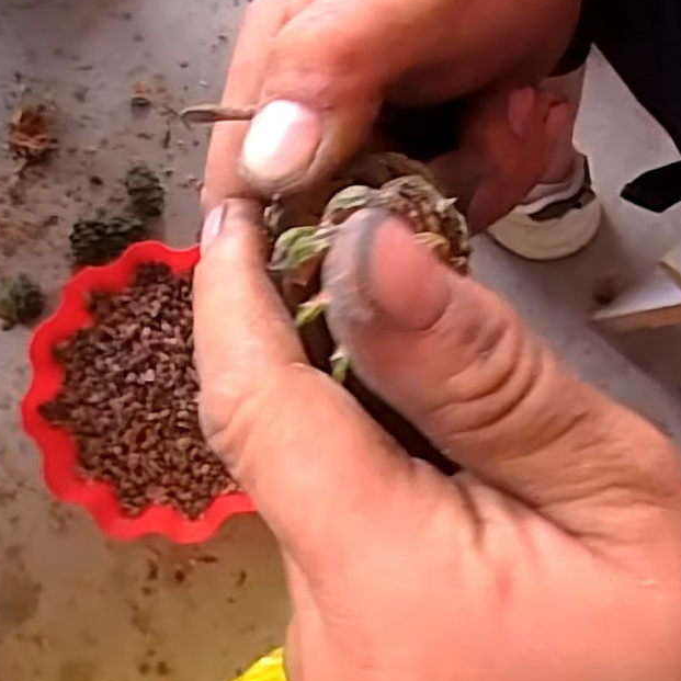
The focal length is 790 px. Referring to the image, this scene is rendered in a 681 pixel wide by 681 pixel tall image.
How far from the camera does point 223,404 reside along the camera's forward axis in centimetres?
13.0

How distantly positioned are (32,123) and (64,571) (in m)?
0.395

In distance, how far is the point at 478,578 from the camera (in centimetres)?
12.1

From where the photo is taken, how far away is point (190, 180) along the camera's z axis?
727mm

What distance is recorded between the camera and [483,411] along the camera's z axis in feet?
0.401

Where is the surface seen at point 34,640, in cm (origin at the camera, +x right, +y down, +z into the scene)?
(-25.3, 24.1, 69.0)

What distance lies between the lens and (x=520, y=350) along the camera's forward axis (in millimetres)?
125

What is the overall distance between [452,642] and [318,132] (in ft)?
0.277

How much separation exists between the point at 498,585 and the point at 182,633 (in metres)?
0.626

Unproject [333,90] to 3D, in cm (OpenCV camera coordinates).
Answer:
(-0.1, -4.7, 14.3)

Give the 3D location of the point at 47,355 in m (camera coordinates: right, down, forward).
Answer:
(-0.252, 0.012, 0.676)

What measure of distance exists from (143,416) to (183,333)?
0.075 m

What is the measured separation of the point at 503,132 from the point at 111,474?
562 millimetres

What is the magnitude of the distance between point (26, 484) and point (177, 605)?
162 mm

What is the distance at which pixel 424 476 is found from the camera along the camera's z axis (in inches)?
5.08

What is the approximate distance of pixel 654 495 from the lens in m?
0.132

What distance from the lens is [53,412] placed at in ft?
2.219

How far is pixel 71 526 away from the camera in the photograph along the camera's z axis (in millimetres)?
689
